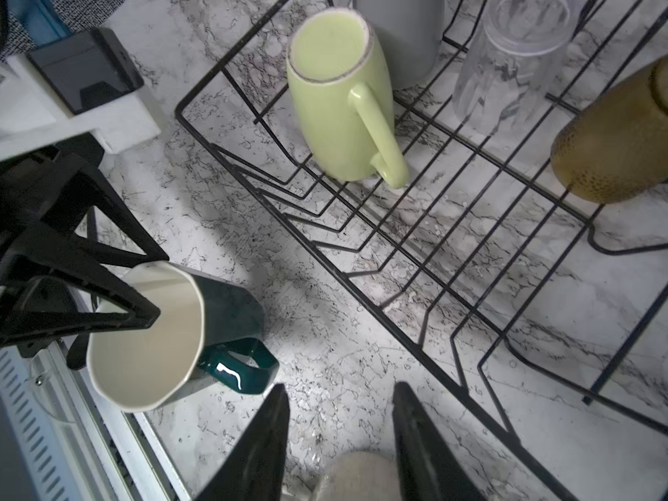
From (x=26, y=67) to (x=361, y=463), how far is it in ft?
0.991

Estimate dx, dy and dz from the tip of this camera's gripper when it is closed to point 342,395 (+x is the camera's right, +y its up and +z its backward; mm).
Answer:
(5, -72, -156)

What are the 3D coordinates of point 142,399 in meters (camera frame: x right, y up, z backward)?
(-0.112, -0.081, -0.169)

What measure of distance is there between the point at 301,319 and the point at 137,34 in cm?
49.6

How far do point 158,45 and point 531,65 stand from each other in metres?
0.494

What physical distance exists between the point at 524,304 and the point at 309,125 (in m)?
0.226

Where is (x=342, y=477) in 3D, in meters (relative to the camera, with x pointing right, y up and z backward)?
(0.007, -0.175, -0.236)

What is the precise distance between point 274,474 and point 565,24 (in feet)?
0.924

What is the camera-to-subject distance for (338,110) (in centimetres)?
18.8

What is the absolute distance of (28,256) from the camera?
0.438ft

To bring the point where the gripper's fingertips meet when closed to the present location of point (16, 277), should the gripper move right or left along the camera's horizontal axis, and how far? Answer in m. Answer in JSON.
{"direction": "left", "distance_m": 0.147}

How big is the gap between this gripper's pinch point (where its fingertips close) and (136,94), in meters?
0.156

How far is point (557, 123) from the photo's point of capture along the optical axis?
26.3 centimetres

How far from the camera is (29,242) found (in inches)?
5.32

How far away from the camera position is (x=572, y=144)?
0.209 metres

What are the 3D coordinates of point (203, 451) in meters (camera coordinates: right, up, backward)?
(-0.121, -0.173, -0.267)

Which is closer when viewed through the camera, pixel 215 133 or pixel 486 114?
pixel 486 114

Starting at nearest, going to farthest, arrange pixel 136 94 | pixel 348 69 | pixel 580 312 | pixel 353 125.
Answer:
pixel 136 94 → pixel 348 69 → pixel 353 125 → pixel 580 312

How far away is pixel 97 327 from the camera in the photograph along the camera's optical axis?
0.528 ft

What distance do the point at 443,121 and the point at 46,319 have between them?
33.8 centimetres

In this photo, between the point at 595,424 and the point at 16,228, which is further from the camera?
the point at 595,424

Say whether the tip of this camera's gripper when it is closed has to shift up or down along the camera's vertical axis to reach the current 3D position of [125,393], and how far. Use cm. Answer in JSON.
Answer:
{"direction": "down", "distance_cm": 3.0}

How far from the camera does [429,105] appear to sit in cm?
29.4

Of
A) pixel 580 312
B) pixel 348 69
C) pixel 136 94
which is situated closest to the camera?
pixel 136 94

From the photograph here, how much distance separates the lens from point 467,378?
0.234 m

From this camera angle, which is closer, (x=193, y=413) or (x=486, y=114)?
(x=486, y=114)

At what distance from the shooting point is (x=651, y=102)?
0.158 m
